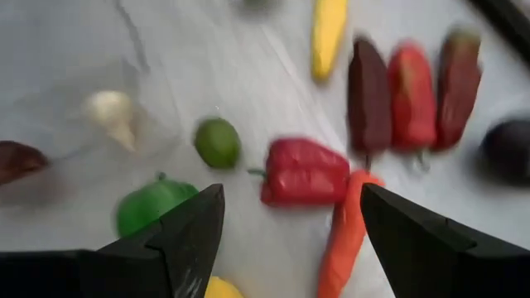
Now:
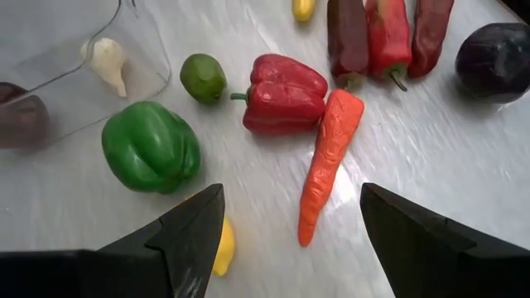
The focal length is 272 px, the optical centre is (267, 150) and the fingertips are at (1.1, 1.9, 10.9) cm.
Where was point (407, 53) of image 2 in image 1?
[432, 134]
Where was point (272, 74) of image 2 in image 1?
[292, 161]
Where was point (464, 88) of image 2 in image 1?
[489, 169]
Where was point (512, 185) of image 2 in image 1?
out of view
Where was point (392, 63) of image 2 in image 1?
[417, 143]
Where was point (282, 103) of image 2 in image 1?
[303, 191]
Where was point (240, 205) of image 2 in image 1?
[252, 271]
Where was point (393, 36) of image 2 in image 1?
[419, 115]
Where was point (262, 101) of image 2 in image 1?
[283, 190]
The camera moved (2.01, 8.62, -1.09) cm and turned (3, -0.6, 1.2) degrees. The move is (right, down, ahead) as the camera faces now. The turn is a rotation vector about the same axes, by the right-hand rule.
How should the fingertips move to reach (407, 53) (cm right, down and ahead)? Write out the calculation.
Match in image 1: (432, 134)
Lens distortion: small
Without the rotation = (432, 134) rotated by (-3, 0.6, -1.2) degrees = (435, 145)
Shift in y = 145 - 53 = 92 px
Pixels from centre = 145 - 150 = -5 px
Depth = (focal length · move down - pixels from centre · move ahead) / shift = (272 · 8.62 - (-5) · (-1.09)) / 92 = (2344.64 - 5.45) / 92 = 2339.19 / 92 = 25.4 cm
Right of the camera ≈ 13.4 cm
Down from the camera ≈ -9.2 cm
Offset = (right, down, depth) - fingertips = (13.4, -9.2, 25.4) - (1.1, 1.9, 10.9) = (12.3, -11.1, 14.5) cm
Between the fingers? no
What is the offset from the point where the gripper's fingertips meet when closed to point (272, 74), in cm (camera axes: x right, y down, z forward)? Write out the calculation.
Match in image 1: (292, 161)
Lens distortion: small
Without the rotation = (292, 161) rotated by (-3, 0.6, -1.2) degrees = (295, 175)
Shift in y = 175 - 74 = 101 px
Pixels from centre = 175 - 150 = 25 px
Depth = (focal length · move down - pixels from centre · move ahead) / shift = (272 · 8.62 - 25 · (-1.09)) / 101 = (2344.64 - (-27.25)) / 101 = 2371.89 / 101 = 23.5 cm
Right of the camera = (x - centre x) · depth / focal length = (272 - 267) · 23.5 / 272 = 0.4 cm
Down from the camera = (y - centre y) · depth / focal length = (74 - 150) · 23.5 / 272 = -6.6 cm
Offset = (right, down, depth) - fingertips = (0.4, -6.6, 23.5) - (1.1, 1.9, 10.9) = (-0.7, -8.5, 12.6) cm
Between the fingers? no
